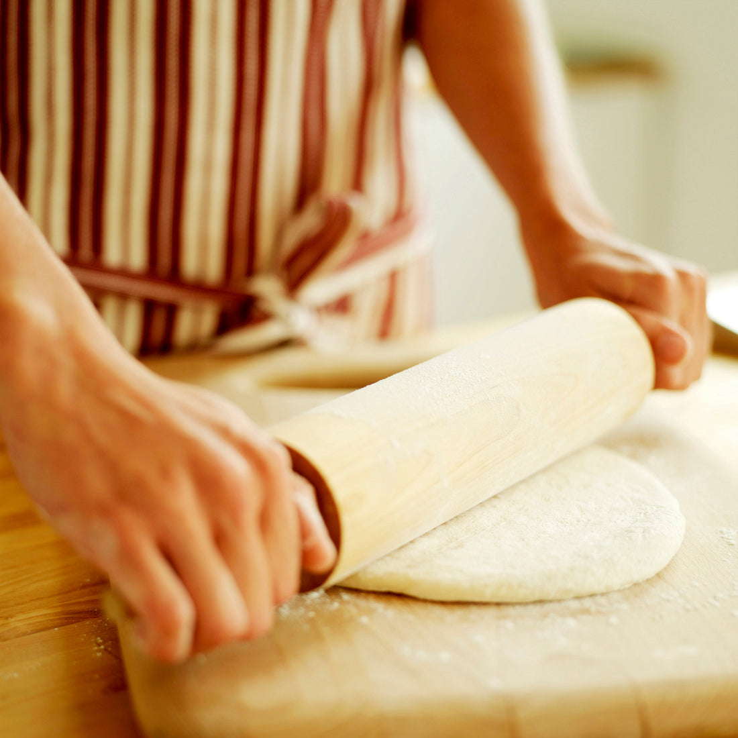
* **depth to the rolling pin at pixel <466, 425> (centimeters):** 67.0
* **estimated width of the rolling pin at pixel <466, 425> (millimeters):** 74
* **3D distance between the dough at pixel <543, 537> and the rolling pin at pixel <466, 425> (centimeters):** 6.7
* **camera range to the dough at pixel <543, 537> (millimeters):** 665
